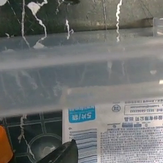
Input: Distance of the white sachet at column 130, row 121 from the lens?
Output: Estimated at 158 mm.
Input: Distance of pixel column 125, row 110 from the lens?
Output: Estimated at 157 mm.
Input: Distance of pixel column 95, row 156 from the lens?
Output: Estimated at 165 mm.
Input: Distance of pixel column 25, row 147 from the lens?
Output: Estimated at 177 mm.
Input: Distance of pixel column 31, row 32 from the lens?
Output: Estimated at 160 mm.
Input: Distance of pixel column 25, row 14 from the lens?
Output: Estimated at 157 mm.
